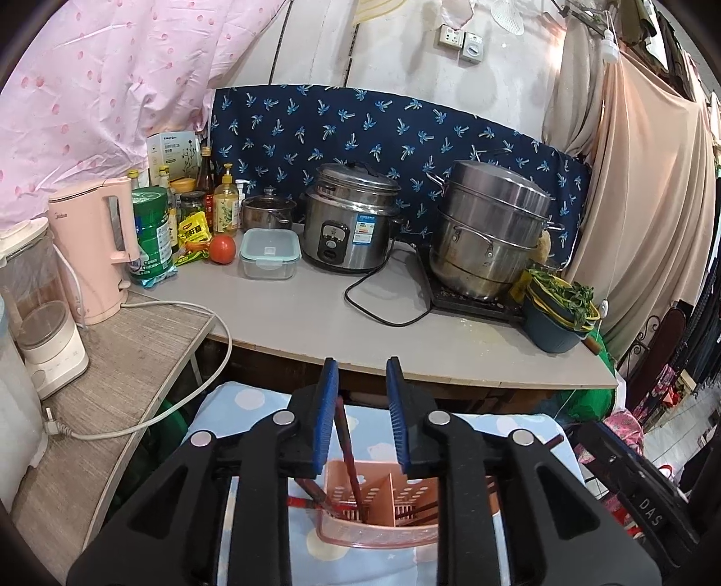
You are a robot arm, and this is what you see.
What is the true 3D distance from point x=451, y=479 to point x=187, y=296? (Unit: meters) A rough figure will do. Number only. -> 0.61
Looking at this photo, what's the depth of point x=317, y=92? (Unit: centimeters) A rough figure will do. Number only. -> 72
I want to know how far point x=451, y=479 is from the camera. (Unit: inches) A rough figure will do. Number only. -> 2
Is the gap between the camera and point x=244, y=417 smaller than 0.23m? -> No.
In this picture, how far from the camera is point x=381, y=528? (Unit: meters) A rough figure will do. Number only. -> 0.16
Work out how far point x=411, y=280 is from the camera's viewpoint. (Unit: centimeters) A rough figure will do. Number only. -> 79
